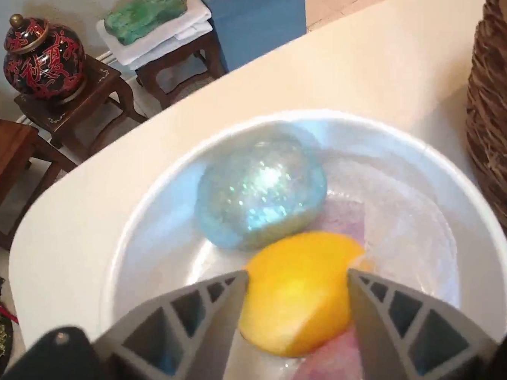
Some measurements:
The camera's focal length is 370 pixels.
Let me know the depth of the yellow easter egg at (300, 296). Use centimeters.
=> The camera is 11.4 cm from the yellow easter egg at (300, 296).
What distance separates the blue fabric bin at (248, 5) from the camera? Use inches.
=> It's about 42.4 in away.
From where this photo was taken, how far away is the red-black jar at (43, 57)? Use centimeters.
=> It's roughly 81.8 cm from the lens.
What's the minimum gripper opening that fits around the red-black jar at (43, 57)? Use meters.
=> Somewhere near 0.202 m.
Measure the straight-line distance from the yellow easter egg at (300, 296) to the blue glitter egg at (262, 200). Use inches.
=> That's roughly 1.4 in.
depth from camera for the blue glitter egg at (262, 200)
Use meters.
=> The camera is 0.131 m from the blue glitter egg at (262, 200).
